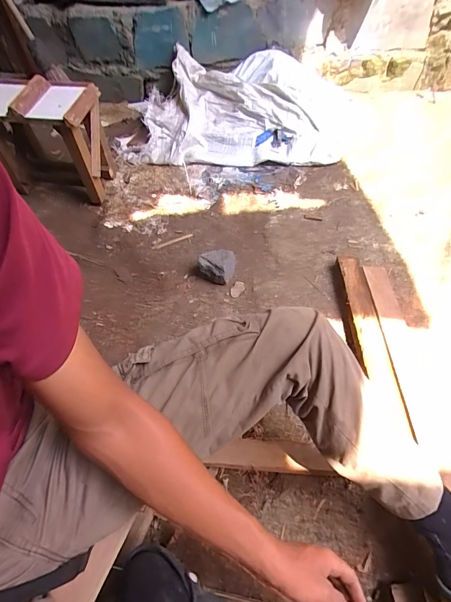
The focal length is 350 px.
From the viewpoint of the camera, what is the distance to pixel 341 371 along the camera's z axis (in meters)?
0.518

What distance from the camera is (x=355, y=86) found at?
60.16 inches

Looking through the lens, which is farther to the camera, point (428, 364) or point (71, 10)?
point (71, 10)

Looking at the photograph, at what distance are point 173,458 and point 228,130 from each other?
125.8 centimetres

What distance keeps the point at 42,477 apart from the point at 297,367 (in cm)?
33.0

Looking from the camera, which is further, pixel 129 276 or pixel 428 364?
pixel 129 276

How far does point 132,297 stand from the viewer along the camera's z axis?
103.9 cm

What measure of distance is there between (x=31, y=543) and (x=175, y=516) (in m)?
0.147

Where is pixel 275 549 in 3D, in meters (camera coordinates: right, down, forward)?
(0.057, 0.284, 0.403)

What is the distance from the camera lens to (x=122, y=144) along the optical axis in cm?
137.0

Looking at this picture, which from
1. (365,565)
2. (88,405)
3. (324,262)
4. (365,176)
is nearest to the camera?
(88,405)

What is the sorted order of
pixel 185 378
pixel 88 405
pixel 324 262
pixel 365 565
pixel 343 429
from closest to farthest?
1. pixel 88 405
2. pixel 185 378
3. pixel 343 429
4. pixel 365 565
5. pixel 324 262

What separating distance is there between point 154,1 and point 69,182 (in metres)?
0.801

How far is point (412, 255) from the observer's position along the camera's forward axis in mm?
1060

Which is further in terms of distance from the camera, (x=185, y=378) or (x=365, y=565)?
(x=365, y=565)

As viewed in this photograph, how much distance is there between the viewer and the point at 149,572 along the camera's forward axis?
0.502 metres

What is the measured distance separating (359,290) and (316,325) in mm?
471

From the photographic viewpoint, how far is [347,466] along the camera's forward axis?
550mm

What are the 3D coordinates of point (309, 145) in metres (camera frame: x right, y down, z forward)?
(0.303, -0.561, 1.273)

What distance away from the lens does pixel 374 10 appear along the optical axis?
1448 millimetres

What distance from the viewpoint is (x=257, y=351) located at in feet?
1.595

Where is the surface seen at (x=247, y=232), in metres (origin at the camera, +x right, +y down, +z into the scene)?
(0.069, -0.218, 1.129)

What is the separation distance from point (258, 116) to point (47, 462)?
1284mm
